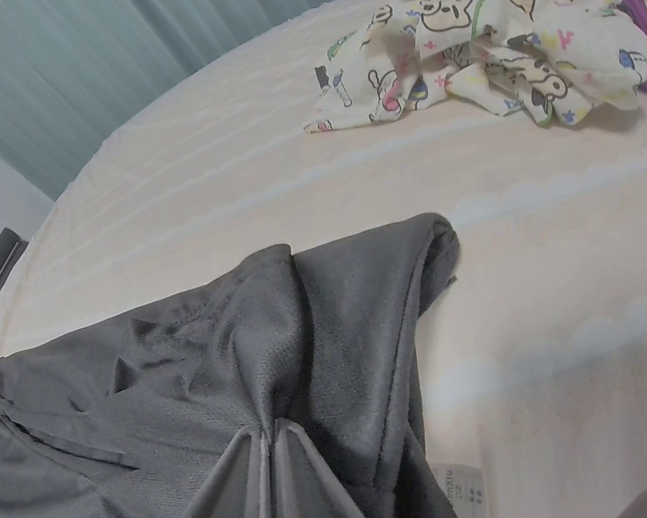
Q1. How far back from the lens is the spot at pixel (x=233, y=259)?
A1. 18.2 centimeters

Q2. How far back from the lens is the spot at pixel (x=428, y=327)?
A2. 11.4 centimeters

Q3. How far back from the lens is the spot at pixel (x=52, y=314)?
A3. 25.5 centimeters

